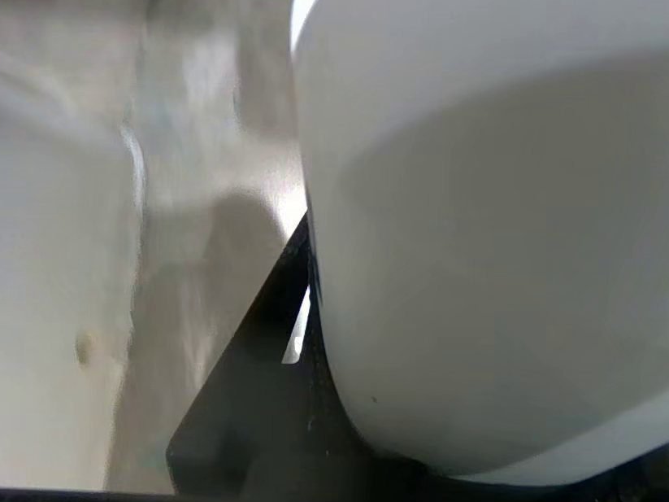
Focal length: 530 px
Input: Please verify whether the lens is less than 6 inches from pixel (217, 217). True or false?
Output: false
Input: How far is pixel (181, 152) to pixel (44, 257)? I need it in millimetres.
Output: Around 118 millimetres, point to point.
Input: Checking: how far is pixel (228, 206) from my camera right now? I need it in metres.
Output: Pixel (228, 206) sits about 0.340 metres away.
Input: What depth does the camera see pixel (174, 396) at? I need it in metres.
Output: 0.317 metres or so.
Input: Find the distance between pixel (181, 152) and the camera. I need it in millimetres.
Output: Estimated at 349 millimetres.
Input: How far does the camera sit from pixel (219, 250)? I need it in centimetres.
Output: Pixel (219, 250) sits about 33.4 centimetres away.
